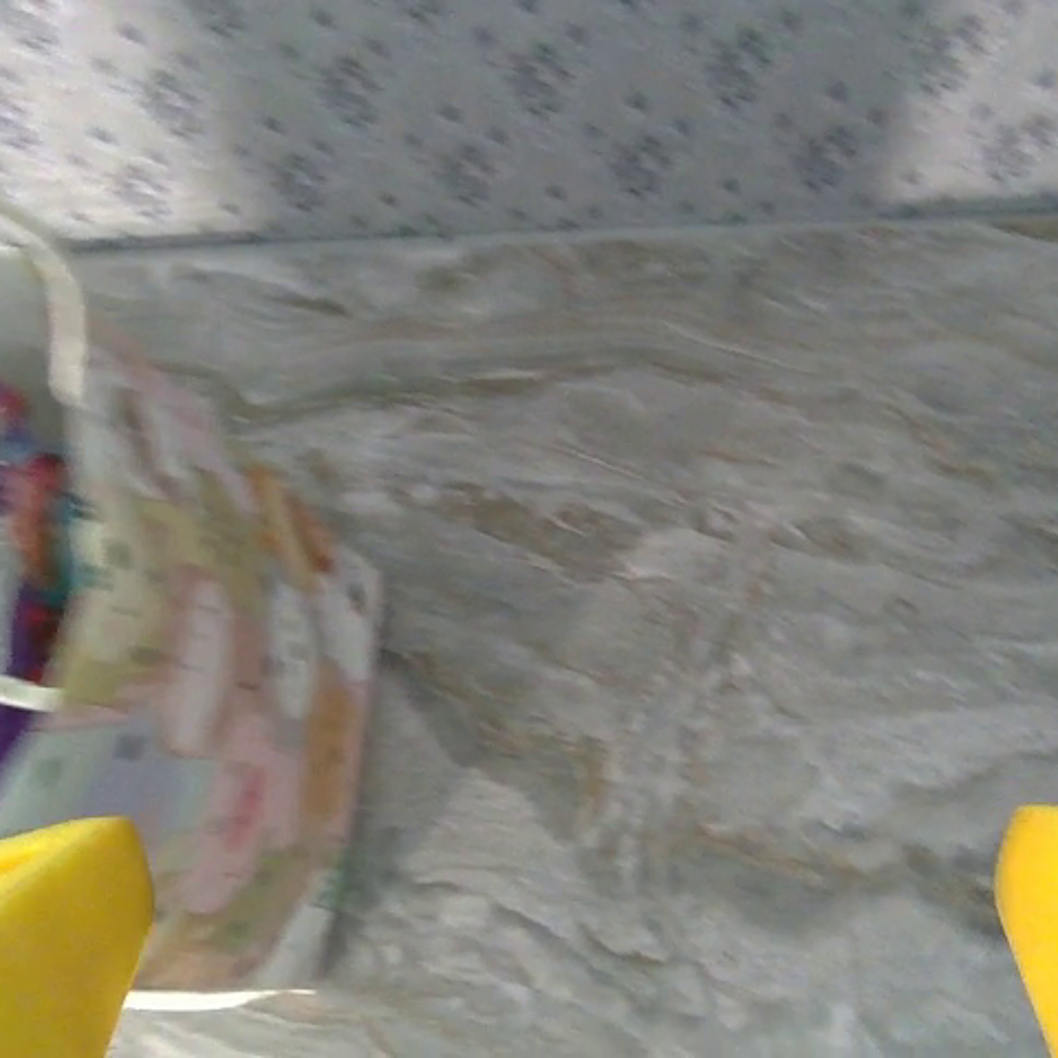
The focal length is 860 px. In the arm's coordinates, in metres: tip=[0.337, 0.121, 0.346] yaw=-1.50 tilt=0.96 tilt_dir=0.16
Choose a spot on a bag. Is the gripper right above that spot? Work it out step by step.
Bag: pixel (201, 695)
Going straight down, the gripper lands at: (665, 971)
Offset right in the image ~ -0.120 m
Offset up in the image ~ 0.065 m
Image right, in the arm's axes = (cos(yaw), sin(yaw)) = (cos(-1.50), sin(-1.50)) = (0.071, -0.997)
Image up, in the arm's axes = (-sin(yaw), cos(yaw)) = (0.997, 0.071)
Move = offset right * image right + offset up * image up = -0.120 * (0.071, -0.997) + 0.065 * (0.997, 0.071) = (0.056, 0.124) m
Goal = tip + move = (0.337, 0.121) + (0.056, 0.124) = (0.393, 0.245) m
Length of the move = sqrt(0.056**2 + 0.124**2) = 0.136 m
Lined up (within 0.02 m)? 0.136 >= 0.02, so no
